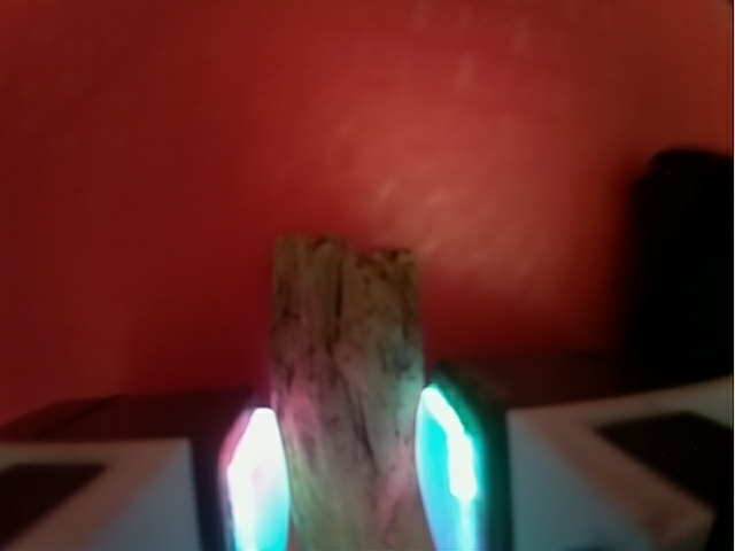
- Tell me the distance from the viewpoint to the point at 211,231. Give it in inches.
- 3.1 in.
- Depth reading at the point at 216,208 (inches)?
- 3.0 in.
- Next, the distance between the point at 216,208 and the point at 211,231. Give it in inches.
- 0.2 in.
